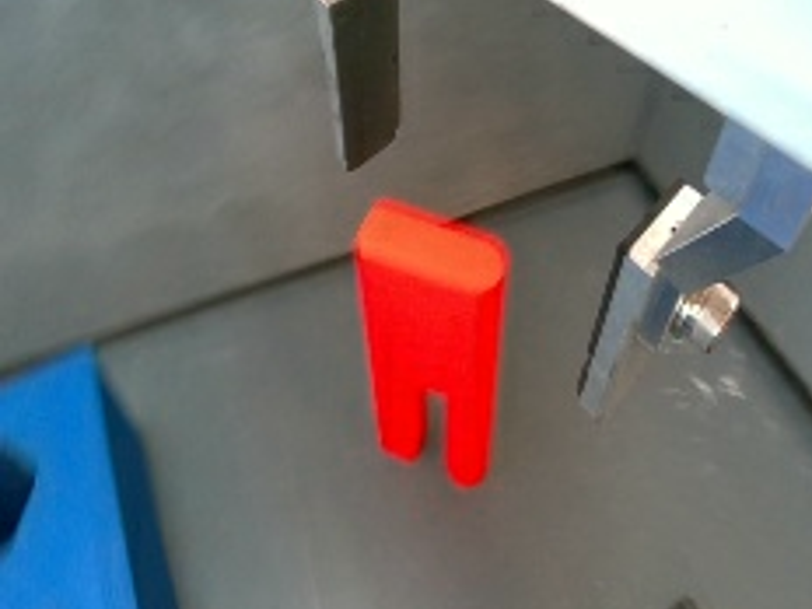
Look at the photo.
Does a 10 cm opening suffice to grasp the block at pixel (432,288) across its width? Yes
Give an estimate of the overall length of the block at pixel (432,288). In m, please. ~0.097 m
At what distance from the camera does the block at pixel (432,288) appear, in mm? ~188 mm
